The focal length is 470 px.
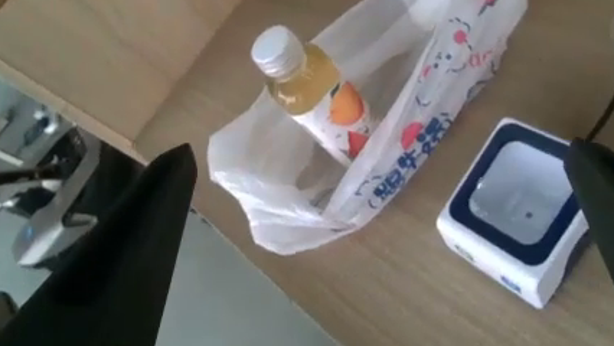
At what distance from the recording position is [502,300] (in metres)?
0.363

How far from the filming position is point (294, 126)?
0.535m

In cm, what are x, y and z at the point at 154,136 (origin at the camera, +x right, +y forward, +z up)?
(-22.4, 71.6, 5.4)

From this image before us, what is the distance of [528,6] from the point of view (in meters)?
0.490

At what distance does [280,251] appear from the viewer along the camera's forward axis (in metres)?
0.468

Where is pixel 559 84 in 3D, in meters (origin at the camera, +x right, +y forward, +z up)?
(0.237, 0.428, 0.083)

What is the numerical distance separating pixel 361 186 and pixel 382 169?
0.026 metres

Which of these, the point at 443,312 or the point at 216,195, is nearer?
the point at 443,312

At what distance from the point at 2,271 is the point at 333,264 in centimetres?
236.7

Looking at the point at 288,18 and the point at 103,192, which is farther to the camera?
the point at 103,192

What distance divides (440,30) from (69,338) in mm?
401

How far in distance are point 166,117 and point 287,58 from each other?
1.246ft

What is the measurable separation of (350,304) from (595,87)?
0.297m

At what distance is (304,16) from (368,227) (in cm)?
35.6

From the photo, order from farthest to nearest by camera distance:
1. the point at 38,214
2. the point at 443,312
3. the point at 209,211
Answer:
1. the point at 38,214
2. the point at 209,211
3. the point at 443,312

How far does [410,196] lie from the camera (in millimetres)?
452

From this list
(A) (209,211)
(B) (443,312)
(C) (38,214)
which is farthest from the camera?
(C) (38,214)

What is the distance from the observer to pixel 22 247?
1.862 meters

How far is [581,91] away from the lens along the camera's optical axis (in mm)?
414

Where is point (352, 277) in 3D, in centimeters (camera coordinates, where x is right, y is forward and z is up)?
(4.3, 43.9, -9.8)

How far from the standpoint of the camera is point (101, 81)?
71.3 centimetres

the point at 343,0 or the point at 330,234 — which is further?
the point at 343,0

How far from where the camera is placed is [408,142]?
44.5 cm
